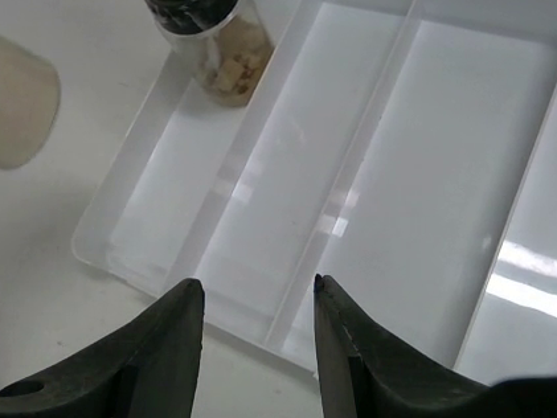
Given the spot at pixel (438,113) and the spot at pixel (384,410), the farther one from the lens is the spot at pixel (438,113).
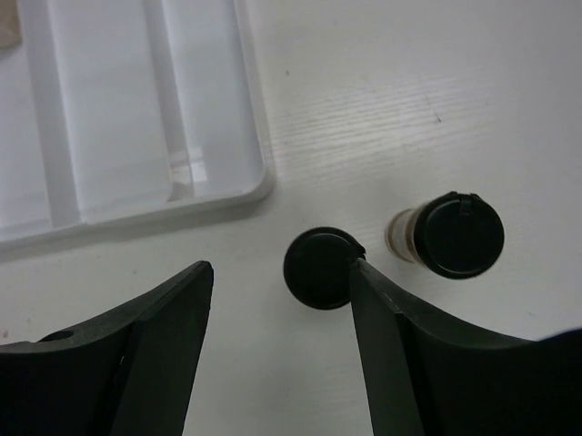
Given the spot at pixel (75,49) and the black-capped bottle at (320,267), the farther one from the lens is the spot at pixel (75,49).
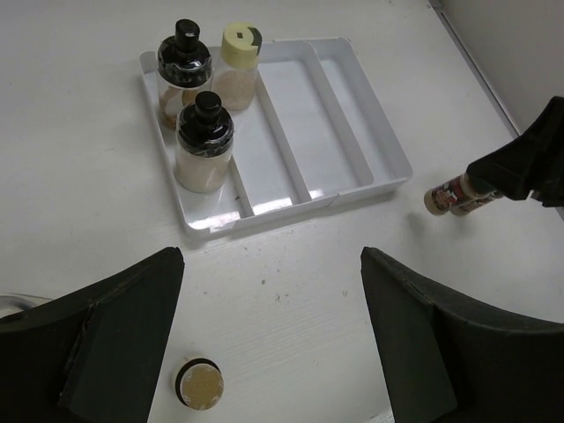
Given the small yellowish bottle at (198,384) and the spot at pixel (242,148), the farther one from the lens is the spot at pixel (242,148).
